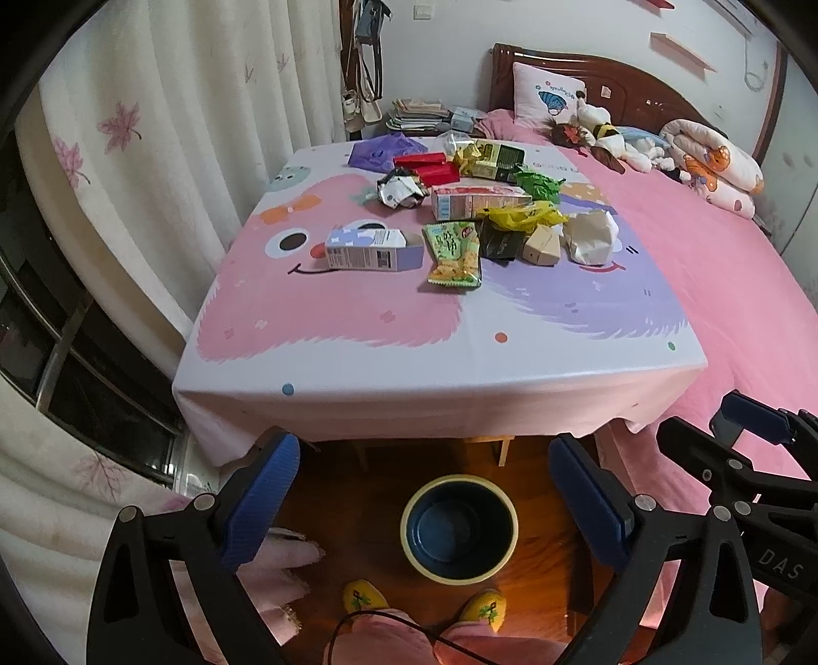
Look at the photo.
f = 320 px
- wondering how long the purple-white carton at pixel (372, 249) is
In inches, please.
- 4.5 inches
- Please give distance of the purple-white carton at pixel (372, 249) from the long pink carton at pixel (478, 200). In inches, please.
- 6.7 inches
